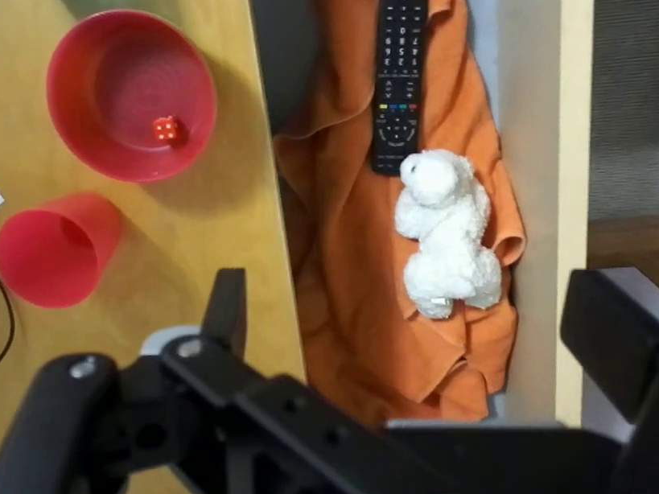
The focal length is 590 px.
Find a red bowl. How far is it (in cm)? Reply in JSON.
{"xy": [127, 74], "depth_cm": 45.1}
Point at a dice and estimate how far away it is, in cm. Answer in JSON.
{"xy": [166, 125], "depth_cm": 44.7}
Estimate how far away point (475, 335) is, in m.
0.70
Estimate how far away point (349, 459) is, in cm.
7.9
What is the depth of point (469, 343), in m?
0.71
